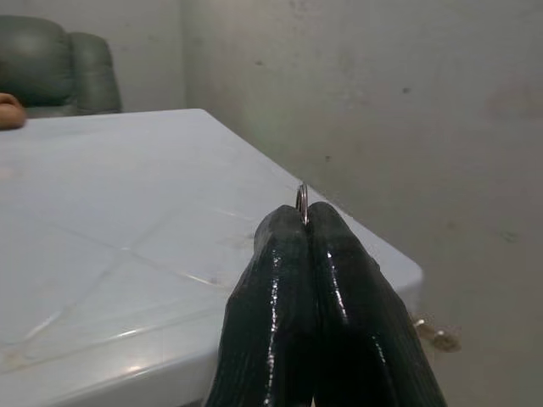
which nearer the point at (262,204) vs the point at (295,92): The point at (262,204).
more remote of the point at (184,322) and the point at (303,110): The point at (303,110).
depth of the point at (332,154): 0.80 m.
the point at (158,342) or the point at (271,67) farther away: The point at (271,67).
